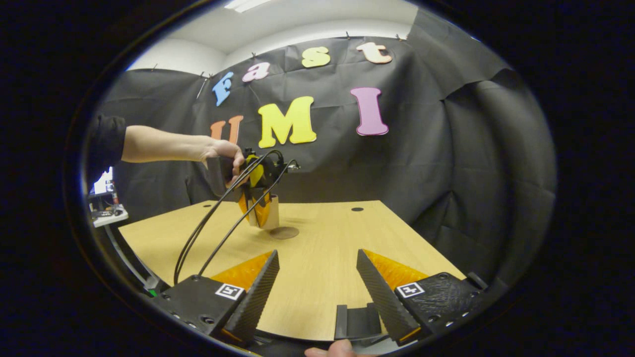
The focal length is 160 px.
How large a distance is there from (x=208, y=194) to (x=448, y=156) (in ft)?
5.062

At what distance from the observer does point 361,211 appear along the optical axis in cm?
64.0

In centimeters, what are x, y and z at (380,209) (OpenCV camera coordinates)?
(26.1, 12.8, 63.3)

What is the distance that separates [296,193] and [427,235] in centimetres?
77.7

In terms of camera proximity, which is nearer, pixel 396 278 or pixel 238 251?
pixel 396 278

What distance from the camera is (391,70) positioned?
61.6cm

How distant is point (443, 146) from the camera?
0.590 metres

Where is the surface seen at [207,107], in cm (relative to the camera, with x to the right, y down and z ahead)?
(-99.7, -76.5, 99.3)

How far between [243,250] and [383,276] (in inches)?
15.14

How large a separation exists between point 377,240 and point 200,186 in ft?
4.100

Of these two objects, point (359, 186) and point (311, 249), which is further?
point (359, 186)

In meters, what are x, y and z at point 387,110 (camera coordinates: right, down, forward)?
(0.341, -0.409, 0.666)

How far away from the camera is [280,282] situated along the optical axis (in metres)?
0.235

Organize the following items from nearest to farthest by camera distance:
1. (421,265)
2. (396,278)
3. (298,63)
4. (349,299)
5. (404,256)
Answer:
(396,278), (349,299), (421,265), (404,256), (298,63)

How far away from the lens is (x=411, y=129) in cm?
64.9

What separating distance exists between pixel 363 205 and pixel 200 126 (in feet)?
4.774

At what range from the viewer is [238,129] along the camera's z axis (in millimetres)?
926

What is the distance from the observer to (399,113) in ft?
2.143

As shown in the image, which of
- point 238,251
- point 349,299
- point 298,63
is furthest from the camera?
point 298,63

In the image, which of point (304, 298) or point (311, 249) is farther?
point (311, 249)

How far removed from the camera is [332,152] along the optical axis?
776 mm

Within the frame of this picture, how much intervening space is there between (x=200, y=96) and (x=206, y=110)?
0.978 feet

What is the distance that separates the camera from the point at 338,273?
0.851ft
